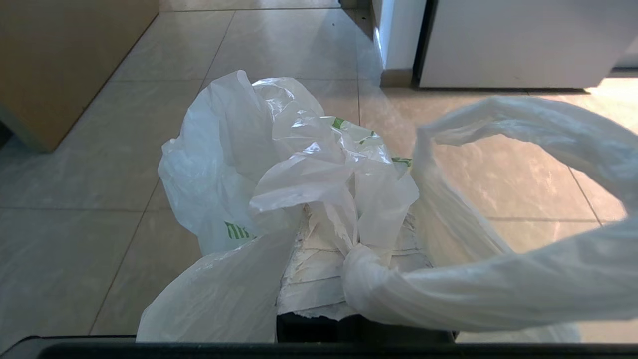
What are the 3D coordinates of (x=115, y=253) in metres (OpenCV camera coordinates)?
(-0.524, 0.186, 0.821)

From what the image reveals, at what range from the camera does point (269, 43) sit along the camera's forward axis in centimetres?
143.7

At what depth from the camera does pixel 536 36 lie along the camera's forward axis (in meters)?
1.008

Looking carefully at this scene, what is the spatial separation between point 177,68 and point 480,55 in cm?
116.1

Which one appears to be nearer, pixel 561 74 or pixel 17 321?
pixel 17 321

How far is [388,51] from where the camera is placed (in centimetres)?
110.9

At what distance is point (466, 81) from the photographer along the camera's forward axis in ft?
3.730

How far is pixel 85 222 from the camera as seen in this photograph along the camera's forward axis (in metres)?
0.880

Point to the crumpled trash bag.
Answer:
(279, 165)

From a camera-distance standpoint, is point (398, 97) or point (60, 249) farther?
point (398, 97)

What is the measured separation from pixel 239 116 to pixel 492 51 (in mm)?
1128

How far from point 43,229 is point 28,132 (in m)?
0.325

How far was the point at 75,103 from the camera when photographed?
1.133 meters

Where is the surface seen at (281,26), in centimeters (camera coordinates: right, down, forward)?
(-18.2, -73.7, 153.3)

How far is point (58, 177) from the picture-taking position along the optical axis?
0.984 meters

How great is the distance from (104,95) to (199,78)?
1.182ft

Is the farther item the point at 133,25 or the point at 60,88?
the point at 133,25

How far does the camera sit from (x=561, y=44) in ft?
3.369
